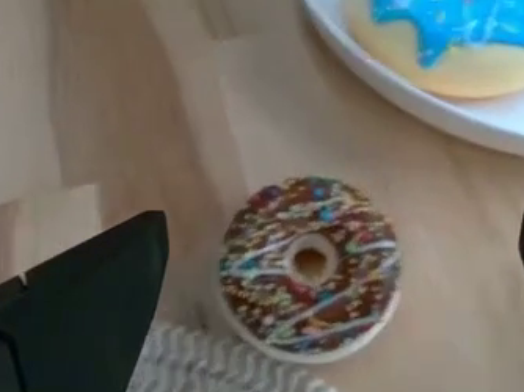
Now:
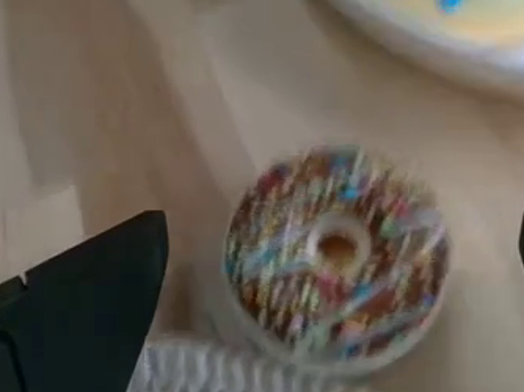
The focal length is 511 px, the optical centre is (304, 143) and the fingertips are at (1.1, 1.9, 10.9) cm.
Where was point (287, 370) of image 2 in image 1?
[259, 356]
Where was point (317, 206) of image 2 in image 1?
[297, 225]
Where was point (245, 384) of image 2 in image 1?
[224, 364]
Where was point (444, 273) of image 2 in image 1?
[395, 287]
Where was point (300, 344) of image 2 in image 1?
[270, 335]
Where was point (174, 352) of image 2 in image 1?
[169, 331]
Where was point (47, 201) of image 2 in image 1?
[73, 198]
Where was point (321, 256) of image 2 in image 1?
[296, 265]
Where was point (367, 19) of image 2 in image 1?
[359, 65]
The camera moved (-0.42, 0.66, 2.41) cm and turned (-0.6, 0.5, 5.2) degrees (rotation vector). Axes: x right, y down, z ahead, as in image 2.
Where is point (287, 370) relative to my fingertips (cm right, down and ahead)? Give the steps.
Match in image 1: (259, 356)
Lens distortion: small
With the camera's turn undone = (259, 356) rotated by (0.6, -0.5, -5.2) degrees = (274, 353)
Disparity in y = 353 − 370 = -17 px
Pixels from centre = 353 − 143 = 210 px
Depth = (focal length × move down − pixels from centre × move ahead) ÷ disparity = (511 × 0.66 − 210 × 2.41) ÷ (-17) = (337.26 − 506.1) ÷ (-17) = -168.84 ÷ (-17) = 9.9 cm
Right of the camera = (x − centre x) × depth ÷ focal length = (287 − 304) × 9.9 ÷ 511 = -0.3 cm
Down from the camera = (y − centre y) × depth ÷ focal length = (370 − 143) × 9.9 ÷ 511 = 4.4 cm
Offset = (right, down, depth) − fingertips = (-0.3, 4.4, 9.9) − (1.1, 1.9, 10.9) = (-1.4, 2.5, -1.0) cm
Between the fingers? no
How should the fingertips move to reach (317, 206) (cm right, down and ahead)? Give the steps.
Match in image 1: (297, 225)
Lens distortion: small, but the shift is too small to rely on once the turn is undone
Estimated depth ≈ 11.1 cm
Right of the camera = (x − centre x) × depth ÷ focal length = (317 − 304) × 11.1 ÷ 511 = 0.3 cm
Down from the camera = (y − centre y) × depth ÷ focal length = (206 − 143) × 11.1 ÷ 511 = 1.4 cm
Offset = (right, down, depth) − fingertips = (0.3, 1.4, 11.1) − (1.1, 1.9, 10.9) = (-0.8, -0.5, 0.2) cm
Between the fingers? yes
